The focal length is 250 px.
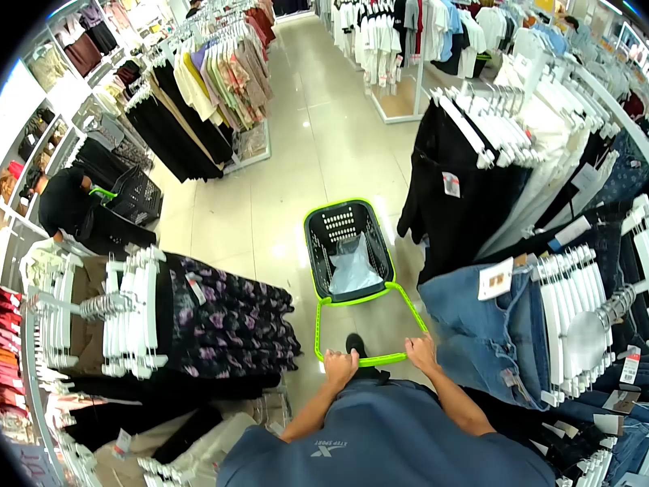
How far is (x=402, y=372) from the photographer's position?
1251 mm

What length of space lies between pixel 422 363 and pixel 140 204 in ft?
9.350

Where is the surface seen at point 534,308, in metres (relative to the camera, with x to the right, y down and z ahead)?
(0.423, 0.124, 0.359)

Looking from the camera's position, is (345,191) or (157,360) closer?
(157,360)

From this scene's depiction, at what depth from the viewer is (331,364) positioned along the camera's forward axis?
1.968 feet

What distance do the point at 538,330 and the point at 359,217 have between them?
115.2 cm

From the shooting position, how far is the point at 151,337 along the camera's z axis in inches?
17.21

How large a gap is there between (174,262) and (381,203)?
1640 mm

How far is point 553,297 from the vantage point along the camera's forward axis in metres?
0.296

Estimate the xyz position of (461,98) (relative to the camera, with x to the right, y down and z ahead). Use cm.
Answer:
(38.0, -42.9, 54.6)

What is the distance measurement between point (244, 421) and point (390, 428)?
0.663 metres

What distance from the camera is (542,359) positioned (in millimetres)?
310

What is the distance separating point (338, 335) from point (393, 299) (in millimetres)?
413

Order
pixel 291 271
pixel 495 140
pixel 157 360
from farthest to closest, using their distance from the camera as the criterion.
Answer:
pixel 291 271 > pixel 495 140 > pixel 157 360

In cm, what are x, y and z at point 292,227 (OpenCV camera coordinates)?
(-24.4, -12.4, 189.5)

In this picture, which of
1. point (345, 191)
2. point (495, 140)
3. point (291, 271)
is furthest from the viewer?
point (345, 191)

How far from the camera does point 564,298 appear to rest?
28.9 cm

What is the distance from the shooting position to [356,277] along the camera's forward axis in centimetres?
137.1

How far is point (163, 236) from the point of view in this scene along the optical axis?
7.110 ft

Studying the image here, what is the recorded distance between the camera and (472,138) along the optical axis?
1.569 ft

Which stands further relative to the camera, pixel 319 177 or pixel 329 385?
pixel 319 177

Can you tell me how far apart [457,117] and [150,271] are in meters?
0.845

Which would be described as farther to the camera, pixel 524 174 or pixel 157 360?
pixel 524 174
